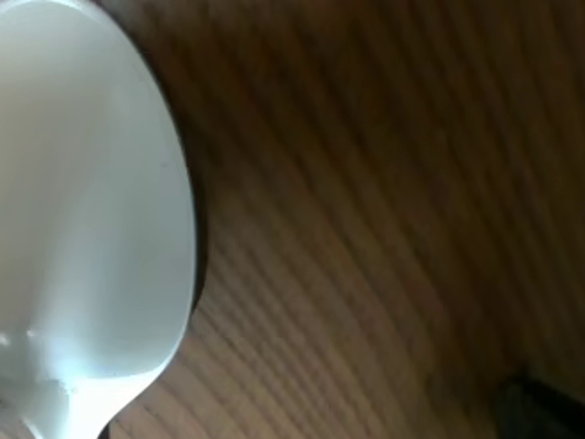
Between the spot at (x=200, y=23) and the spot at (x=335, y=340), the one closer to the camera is the spot at (x=200, y=23).
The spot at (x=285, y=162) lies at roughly 3 inches from the camera.
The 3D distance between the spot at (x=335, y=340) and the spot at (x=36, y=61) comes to 2 inches.
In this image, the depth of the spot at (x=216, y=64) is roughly 3 inches.
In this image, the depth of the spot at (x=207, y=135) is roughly 3 inches.
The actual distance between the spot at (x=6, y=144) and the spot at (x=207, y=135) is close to 1 inch.
